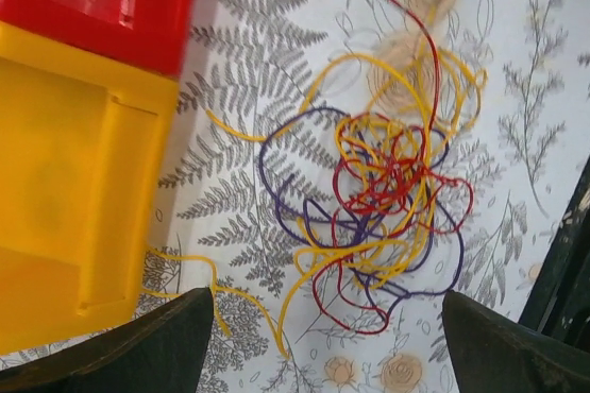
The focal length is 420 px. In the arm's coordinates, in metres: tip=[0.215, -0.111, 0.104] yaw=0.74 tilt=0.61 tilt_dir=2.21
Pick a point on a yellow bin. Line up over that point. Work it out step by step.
Yellow bin: at (86, 118)
Where the gripper would land: (318, 241)
Error right in the picture ≈ -0.115 m
Error up in the picture ≈ 0.066 m
Picture right, in the arm's axes = (cos(yaw), sin(yaw)) = (cos(0.74), sin(0.74)) = (0.738, 0.674)
Picture up, in the arm's axes = (-sin(yaw), cos(yaw)) = (-0.674, 0.738)
Move = error right · picture right + error up · picture up = -0.115 · (0.738, 0.674) + 0.066 · (-0.674, 0.738) = (-0.129, -0.029) m
Target = tip + move = (0.215, -0.111) + (-0.129, -0.029) = (0.086, -0.140) m
Distance to move = √((-0.129)² + (-0.029)²) = 0.132 m
Lined up to begin with (within 0.02 m)? 0.132 ≥ 0.02, so no
